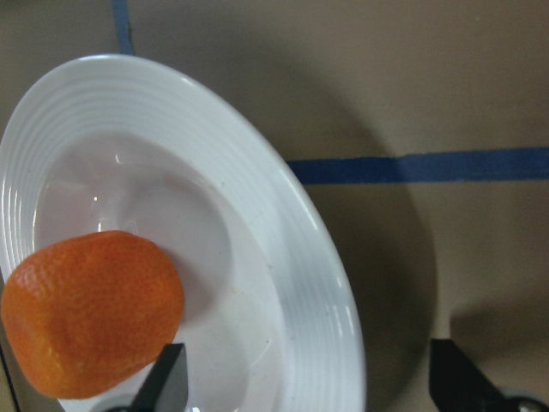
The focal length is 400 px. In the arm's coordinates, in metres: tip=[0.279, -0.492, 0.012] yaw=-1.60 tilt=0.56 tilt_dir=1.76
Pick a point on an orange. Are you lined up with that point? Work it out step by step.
Orange: at (92, 304)
Going straight down, the gripper lands at: (306, 352)
Gap right in the image ≈ -0.074 m
Gap up in the image ≈ 0.022 m
Image right, in the arm's axes = (cos(yaw), sin(yaw)) = (cos(-1.60), sin(-1.60)) = (-0.029, -1.000)
Image up, in the arm's axes = (-sin(yaw), cos(yaw)) = (1.000, -0.029)
Move = gap right * image right + gap up * image up = -0.074 * (-0.029, -1.000) + 0.022 * (1.000, -0.029) = (0.024, 0.073) m
New position = tip + move = (0.279, -0.492) + (0.024, 0.073) = (0.303, -0.419) m
Distance to move = sqrt(0.024^2 + 0.073^2) = 0.077 m
Lined up (within 0.02 m)? 0.077 >= 0.02, so no
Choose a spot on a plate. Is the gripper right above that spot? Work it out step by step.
Plate: at (117, 142)
Going straight down, the gripper lands at: (306, 352)
Gap right in the image ≈ -0.087 m
Gap up in the image ≈ 0.083 m
Image right, in the arm's axes = (cos(yaw), sin(yaw)) = (cos(-1.60), sin(-1.60)) = (-0.029, -1.000)
Image up, in the arm's axes = (-sin(yaw), cos(yaw)) = (1.000, -0.029)
Move = gap right * image right + gap up * image up = -0.087 * (-0.029, -1.000) + 0.083 * (1.000, -0.029) = (0.086, 0.085) m
New position = tip + move = (0.279, -0.492) + (0.086, 0.085) = (0.365, -0.407) m
Distance to move = sqrt(0.086^2 + 0.085^2) = 0.121 m
Lined up (within 0.02 m)? 0.121 >= 0.02, so no
